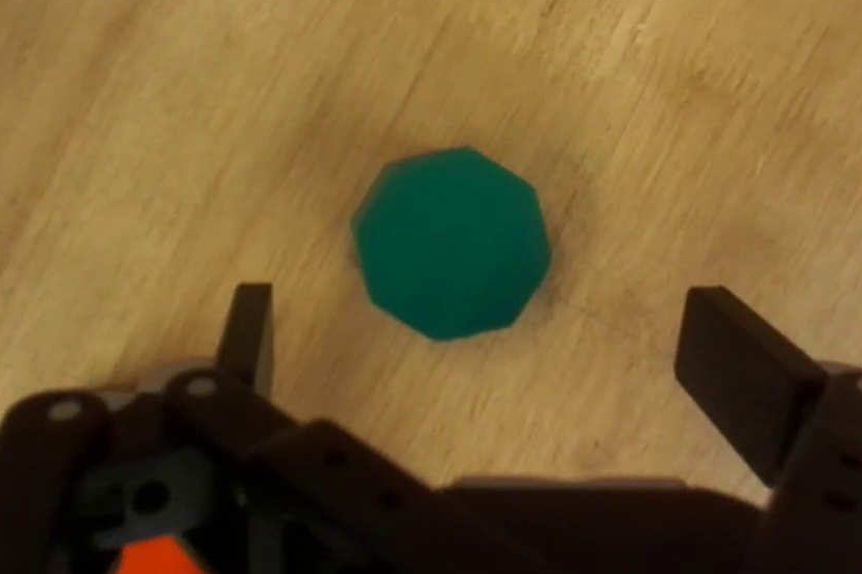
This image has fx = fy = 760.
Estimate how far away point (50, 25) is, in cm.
18.7
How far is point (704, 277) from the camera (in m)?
0.190
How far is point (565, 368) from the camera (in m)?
0.192
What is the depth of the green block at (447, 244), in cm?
17.1
